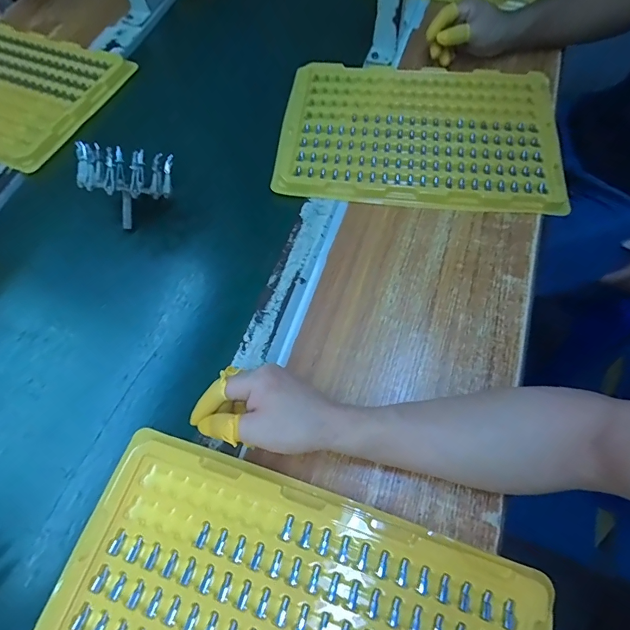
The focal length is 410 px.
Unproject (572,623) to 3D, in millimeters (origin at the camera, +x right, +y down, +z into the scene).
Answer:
(271, 325, 429)

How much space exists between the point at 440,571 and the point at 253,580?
0.150m

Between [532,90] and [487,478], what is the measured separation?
0.572m

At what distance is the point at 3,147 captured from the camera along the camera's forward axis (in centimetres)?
60.8

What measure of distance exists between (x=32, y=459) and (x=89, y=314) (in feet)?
0.546

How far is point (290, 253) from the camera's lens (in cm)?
50.1

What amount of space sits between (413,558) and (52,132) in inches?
28.44

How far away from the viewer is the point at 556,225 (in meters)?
0.557

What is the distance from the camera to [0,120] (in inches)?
25.20

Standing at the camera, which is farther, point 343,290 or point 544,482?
point 343,290

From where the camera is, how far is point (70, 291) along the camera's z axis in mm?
503

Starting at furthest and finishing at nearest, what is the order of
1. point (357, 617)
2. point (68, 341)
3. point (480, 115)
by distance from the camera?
point (480, 115) > point (68, 341) > point (357, 617)

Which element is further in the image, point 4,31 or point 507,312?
point 4,31

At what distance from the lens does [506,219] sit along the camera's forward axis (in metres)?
0.511

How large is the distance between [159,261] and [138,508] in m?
0.292

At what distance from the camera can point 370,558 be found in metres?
0.333

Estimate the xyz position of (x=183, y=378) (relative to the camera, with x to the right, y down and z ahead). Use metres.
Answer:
(-0.144, 0.069, 0.444)

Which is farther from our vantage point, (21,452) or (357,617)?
(21,452)

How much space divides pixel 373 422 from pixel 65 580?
28.0 centimetres

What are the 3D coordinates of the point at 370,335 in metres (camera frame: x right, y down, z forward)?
(0.061, 0.023, 0.449)

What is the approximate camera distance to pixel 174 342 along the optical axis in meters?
0.463

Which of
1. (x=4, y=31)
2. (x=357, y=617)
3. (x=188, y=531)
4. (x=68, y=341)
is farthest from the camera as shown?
(x=4, y=31)

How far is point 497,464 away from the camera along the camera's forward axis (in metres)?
0.340
